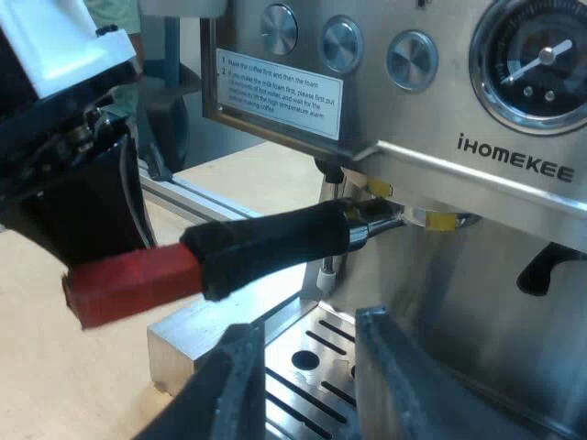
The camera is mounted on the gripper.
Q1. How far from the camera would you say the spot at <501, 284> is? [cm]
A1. 33.3 cm.

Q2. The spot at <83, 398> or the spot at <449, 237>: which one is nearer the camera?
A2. The spot at <449, 237>.

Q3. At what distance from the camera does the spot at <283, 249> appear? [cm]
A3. 25.7 cm.

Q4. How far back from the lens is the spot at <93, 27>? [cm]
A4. 19.5 cm.

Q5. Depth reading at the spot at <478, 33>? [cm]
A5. 18.3 cm.

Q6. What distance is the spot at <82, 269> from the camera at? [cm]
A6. 21.7 cm.

